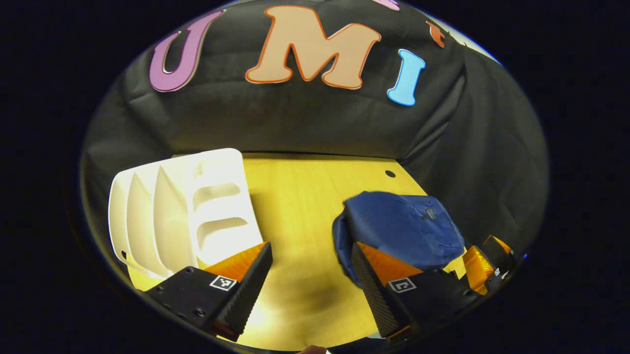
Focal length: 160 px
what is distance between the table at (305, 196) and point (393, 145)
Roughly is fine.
49 cm.
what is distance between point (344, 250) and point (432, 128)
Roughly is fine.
74 cm.
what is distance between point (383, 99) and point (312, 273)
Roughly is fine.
62 cm.
